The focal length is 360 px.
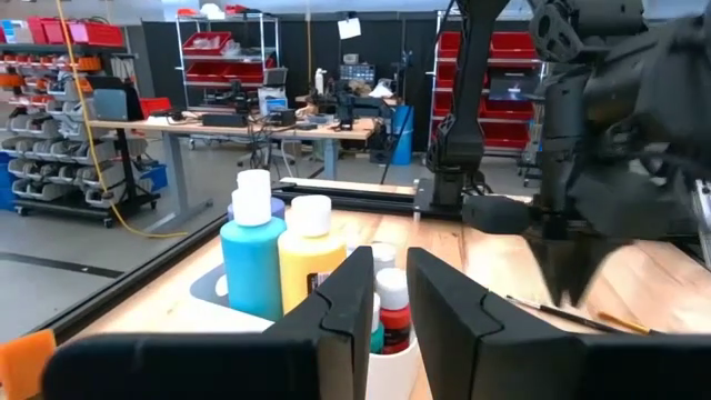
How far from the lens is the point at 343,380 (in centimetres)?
5.2

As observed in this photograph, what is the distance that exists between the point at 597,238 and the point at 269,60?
4.934m

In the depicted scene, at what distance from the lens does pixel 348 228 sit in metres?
0.617

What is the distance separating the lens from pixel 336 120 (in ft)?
7.317

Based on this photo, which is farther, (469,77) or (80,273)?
(80,273)

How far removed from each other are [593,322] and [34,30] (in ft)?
10.711

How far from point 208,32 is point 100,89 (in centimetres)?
299.0

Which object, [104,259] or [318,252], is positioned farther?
[104,259]

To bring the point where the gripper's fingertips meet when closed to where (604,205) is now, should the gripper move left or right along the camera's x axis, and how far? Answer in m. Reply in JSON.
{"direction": "right", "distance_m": 0.175}

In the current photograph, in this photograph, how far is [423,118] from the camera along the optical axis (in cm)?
451.8

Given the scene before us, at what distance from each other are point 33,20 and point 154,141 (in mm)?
1310

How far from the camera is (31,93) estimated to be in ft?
8.165

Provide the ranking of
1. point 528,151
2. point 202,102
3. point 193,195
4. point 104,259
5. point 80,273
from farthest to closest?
point 202,102
point 528,151
point 193,195
point 104,259
point 80,273

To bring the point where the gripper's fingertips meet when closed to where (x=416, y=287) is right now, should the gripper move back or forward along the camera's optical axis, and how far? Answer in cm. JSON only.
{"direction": "back", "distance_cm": 1.8}

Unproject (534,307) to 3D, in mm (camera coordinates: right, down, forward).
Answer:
(205, 121, 415)

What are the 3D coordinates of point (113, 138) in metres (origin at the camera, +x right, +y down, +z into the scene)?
(-1.759, -0.467, 2.563)

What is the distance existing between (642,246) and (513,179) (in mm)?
3469

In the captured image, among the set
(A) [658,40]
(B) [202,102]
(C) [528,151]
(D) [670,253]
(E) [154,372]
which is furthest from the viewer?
(B) [202,102]

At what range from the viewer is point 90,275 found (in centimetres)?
201.0

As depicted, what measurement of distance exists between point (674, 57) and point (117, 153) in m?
3.129

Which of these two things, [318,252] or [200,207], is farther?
[200,207]

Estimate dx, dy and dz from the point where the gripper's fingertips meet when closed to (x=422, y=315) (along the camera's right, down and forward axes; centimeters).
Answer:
(0.5, 0.8, -2.3)

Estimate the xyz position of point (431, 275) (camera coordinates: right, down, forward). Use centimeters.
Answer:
(1.7, 1.7, 8.3)

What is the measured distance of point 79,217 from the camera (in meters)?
2.757

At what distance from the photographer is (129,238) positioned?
2.449 m

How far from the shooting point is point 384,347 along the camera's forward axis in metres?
0.277

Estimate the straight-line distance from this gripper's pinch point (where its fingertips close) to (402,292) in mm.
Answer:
170
